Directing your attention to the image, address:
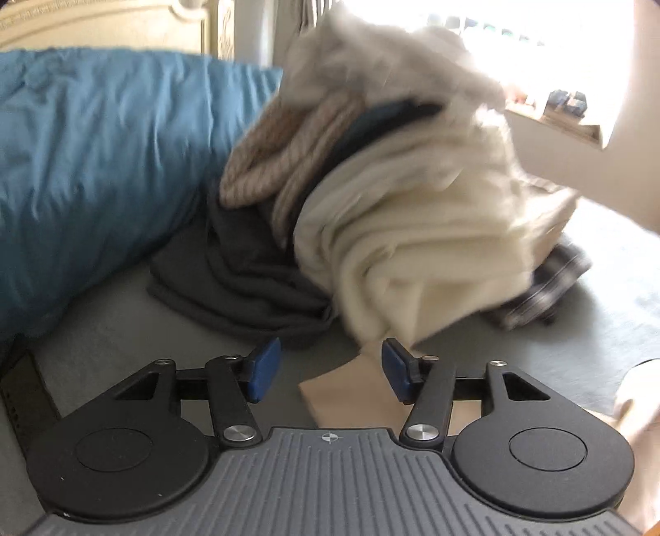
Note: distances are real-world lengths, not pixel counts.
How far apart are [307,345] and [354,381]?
61 millimetres

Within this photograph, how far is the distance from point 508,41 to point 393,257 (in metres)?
2.102

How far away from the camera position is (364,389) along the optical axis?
0.259 meters

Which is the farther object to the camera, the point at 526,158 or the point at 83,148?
the point at 526,158

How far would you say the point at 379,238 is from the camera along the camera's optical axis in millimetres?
266

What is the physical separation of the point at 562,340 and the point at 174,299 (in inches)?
18.78

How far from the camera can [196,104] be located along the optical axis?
376mm

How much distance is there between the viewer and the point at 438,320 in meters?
0.292

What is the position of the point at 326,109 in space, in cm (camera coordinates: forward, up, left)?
(26.8, 15.7, 0.5)

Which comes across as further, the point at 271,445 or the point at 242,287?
the point at 242,287

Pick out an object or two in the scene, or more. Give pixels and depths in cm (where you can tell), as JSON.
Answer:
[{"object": "headboard", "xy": [102, 20]}, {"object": "blue duvet", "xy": [102, 164], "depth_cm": 26.8}, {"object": "dark grey garment", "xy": [247, 268], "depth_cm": 32.5}, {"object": "grey bed", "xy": [102, 329], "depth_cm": 27.8}]

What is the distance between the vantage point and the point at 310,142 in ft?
0.953

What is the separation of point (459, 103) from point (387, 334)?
220mm

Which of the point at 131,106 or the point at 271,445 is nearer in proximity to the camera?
the point at 271,445

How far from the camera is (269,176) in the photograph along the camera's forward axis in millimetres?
323

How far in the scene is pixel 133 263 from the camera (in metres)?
0.365

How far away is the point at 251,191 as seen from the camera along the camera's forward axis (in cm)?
33.5

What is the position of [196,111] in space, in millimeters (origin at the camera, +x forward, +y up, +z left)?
(373, 235, 197)
